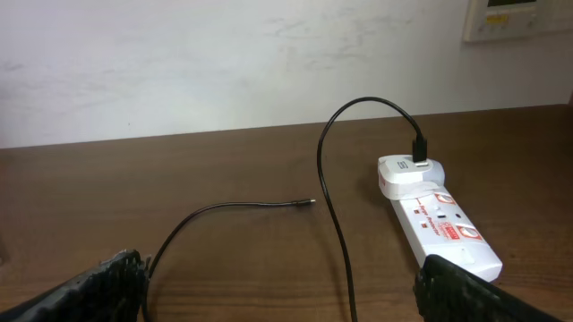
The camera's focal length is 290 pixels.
Query: What left-right shift would put the TCP in line with the white elongated power strip at x=448, y=234?
Result: Roughly 6.3 inches to the right.
Query: How far would the fingers have to move in a straight line to touch the white adapter plug at x=403, y=174?
Result: roughly 10.5 inches
Query: In the approach direction, what's the distance between the fingertips and the white elongated power strip at x=448, y=234?
Result: 6.2 inches in the pointing direction.
